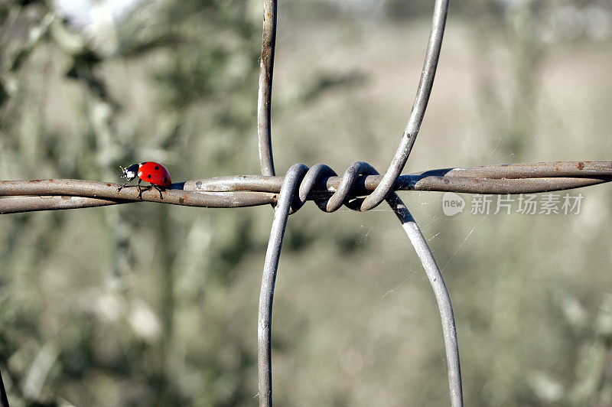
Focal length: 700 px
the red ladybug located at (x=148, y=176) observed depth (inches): 4
